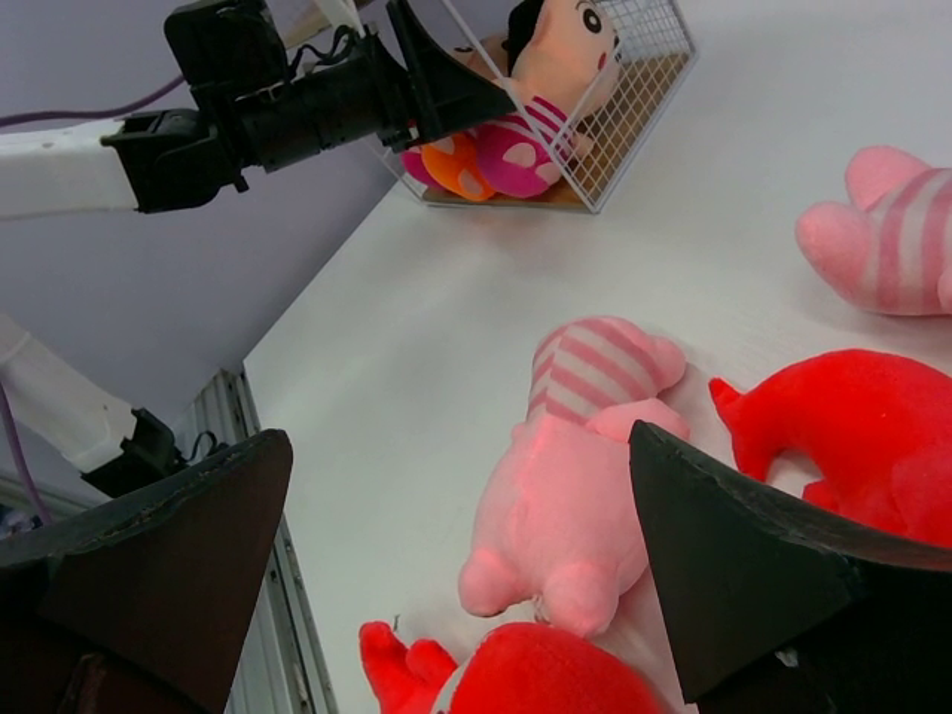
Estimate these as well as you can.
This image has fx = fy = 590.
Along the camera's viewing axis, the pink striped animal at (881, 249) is 0.28 meters out.
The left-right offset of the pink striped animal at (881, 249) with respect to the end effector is 0.20 meters to the right.
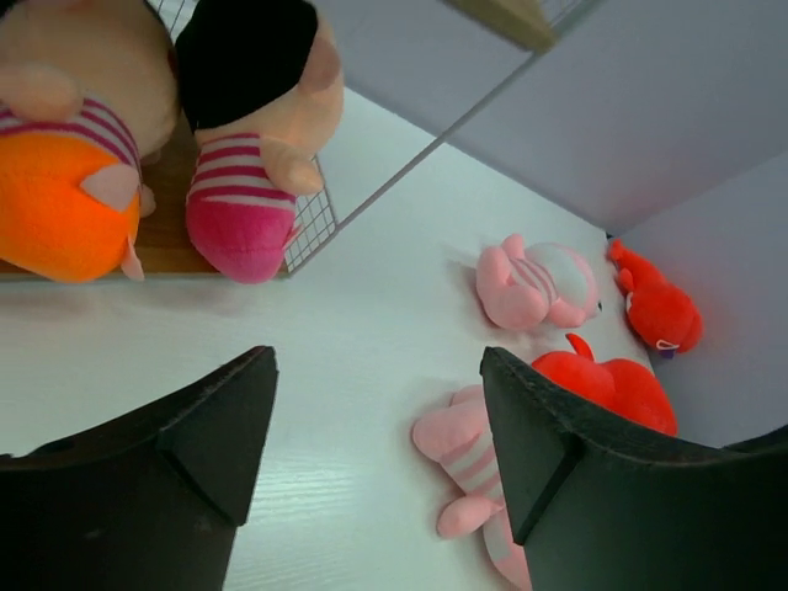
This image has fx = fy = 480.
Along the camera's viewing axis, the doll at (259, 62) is 0.27 meters out.
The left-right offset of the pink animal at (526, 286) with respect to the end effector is 0.14 meters to the right.
